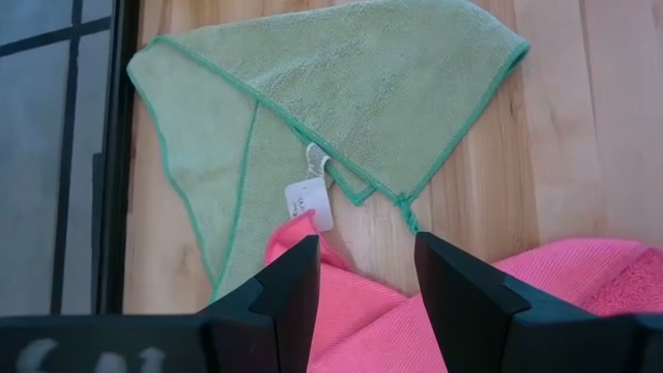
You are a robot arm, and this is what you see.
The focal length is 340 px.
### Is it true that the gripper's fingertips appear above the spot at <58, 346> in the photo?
Yes

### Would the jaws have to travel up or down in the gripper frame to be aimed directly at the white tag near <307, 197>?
Down

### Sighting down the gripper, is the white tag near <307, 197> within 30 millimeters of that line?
No

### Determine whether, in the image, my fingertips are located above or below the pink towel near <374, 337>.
Above

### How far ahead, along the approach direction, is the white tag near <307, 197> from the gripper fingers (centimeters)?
Approx. 17.9 centimeters

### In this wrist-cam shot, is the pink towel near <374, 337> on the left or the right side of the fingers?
Right

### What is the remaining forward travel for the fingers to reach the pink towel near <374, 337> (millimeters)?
Approx. 114 millimeters

